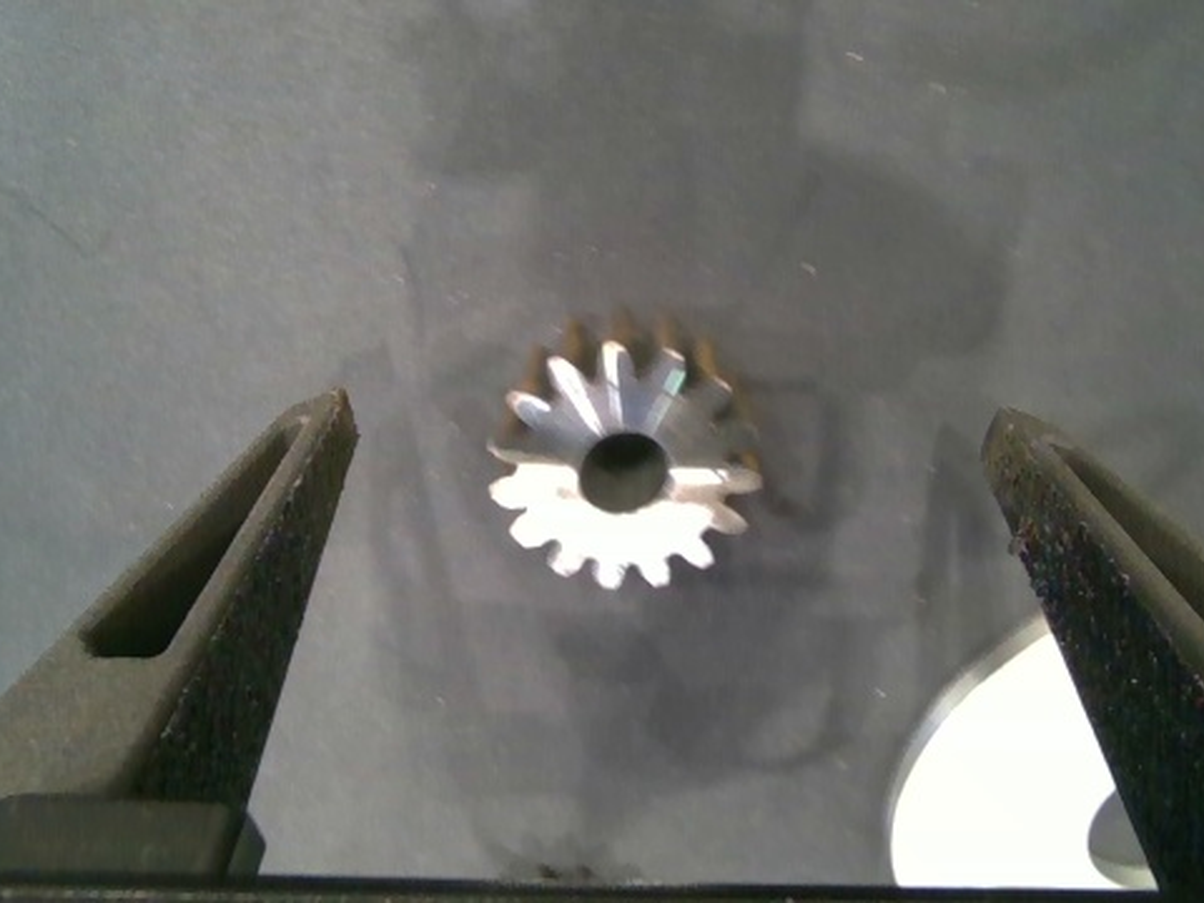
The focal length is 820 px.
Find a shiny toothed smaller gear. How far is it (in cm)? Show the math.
Location: (620, 442)
Endpoints: (503, 460), (751, 446)
Span in the image = sqrt((751 - 503)^2 + (460 - 446)^2) = 248 px
Actual span ≈ 3.9 cm
Distance from the camera = focal length * actual span / span in the image = 820 * 3.9 / 248 = 12.9 cm
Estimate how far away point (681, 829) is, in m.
0.20
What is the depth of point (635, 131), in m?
0.13
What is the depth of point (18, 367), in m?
0.15
